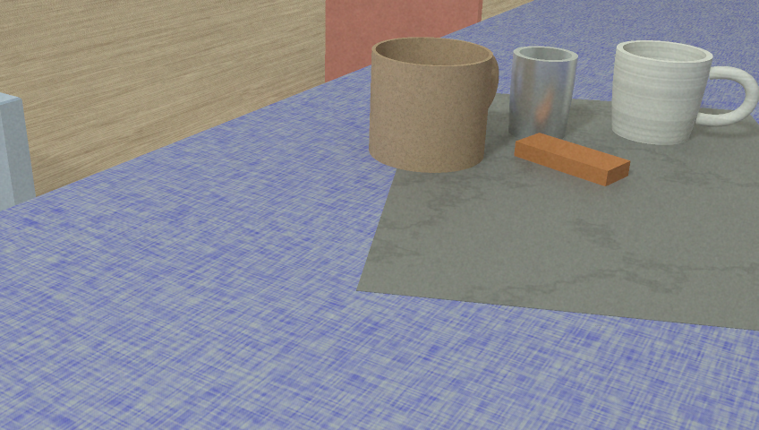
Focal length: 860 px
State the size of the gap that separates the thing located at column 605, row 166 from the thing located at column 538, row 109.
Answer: Roughly 0.4 in.
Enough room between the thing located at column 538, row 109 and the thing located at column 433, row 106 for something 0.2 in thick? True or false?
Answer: True.
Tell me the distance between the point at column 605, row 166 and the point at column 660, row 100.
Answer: Roughly 3.9 in.
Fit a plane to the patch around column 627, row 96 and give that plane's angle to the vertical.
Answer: Roughly 5°.
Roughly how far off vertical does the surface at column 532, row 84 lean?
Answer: Roughly 1°.
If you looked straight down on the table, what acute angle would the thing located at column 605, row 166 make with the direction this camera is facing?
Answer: Roughly 46°.
